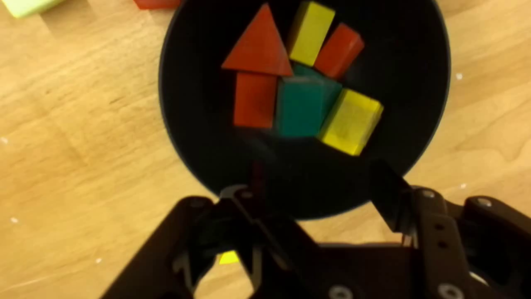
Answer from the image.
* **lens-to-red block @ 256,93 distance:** 19.8 centimetres
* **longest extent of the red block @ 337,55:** 3.3 centimetres
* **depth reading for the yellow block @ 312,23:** 19.0 centimetres
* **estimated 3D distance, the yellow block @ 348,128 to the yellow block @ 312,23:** 7.2 centimetres
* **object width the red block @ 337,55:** 2.3 centimetres
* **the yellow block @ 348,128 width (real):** 3.2 centimetres
